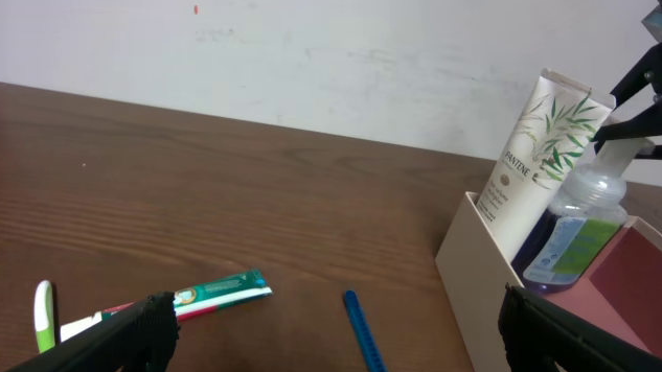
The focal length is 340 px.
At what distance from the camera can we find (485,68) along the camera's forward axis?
55.3 cm

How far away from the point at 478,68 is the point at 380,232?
1.132 feet

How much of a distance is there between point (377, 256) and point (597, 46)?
51.1cm

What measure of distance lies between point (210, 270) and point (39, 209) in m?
0.189

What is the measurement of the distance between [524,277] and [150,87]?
1.957ft

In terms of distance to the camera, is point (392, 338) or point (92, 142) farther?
point (92, 142)

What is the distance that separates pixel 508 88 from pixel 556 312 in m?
0.589

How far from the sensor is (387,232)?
39.9 cm

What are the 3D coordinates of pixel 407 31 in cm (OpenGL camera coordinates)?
(11.8, 23.8, -52.2)

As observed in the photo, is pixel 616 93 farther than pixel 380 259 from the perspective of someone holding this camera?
No

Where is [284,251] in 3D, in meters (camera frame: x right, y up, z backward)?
(-0.047, -0.066, -0.345)

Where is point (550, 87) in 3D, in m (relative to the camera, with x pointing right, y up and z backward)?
(0.163, 0.073, -0.250)

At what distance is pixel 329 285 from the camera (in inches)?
12.44

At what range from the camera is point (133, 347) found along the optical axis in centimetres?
7.9

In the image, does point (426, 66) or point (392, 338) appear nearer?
point (392, 338)

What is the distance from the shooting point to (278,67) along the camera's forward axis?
0.549 metres

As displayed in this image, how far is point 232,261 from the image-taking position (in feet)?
1.052

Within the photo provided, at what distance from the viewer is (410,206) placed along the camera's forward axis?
1.499 ft

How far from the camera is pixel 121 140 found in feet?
1.541

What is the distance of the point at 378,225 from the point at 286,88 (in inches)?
11.62

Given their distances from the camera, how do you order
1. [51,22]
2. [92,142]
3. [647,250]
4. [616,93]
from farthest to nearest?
[51,22] → [92,142] → [647,250] → [616,93]

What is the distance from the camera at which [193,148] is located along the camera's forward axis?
0.485 meters

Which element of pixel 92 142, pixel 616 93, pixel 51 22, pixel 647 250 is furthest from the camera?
pixel 51 22
